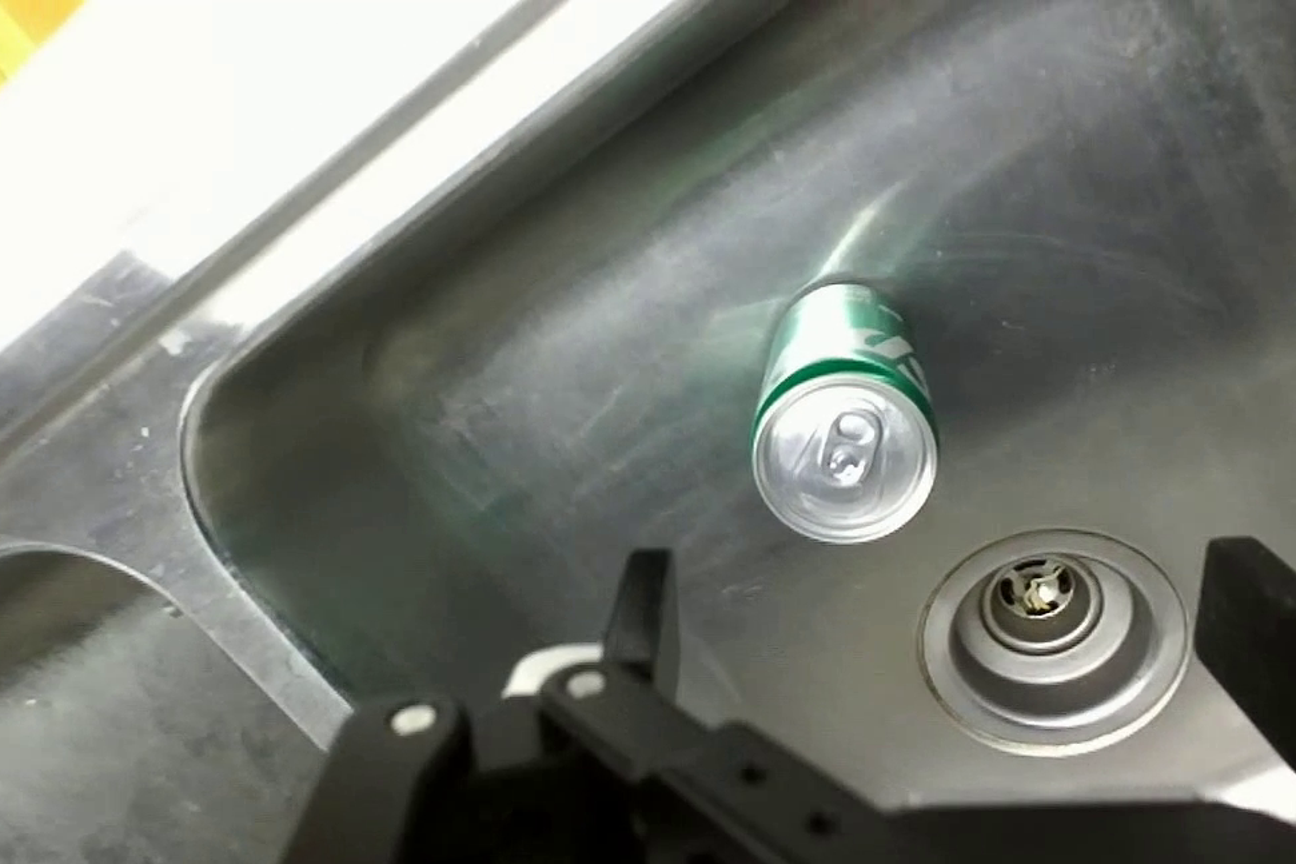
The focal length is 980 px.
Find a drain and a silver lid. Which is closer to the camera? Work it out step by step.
Drain: pixel (1051, 638), depth ~ 42.2 cm
Silver lid: pixel (844, 449), depth ~ 27.8 cm
Compare the depths: 27.8 < 42.2
Answer: silver lid
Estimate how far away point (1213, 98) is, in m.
0.33
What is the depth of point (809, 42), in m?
0.33
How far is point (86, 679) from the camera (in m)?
0.48
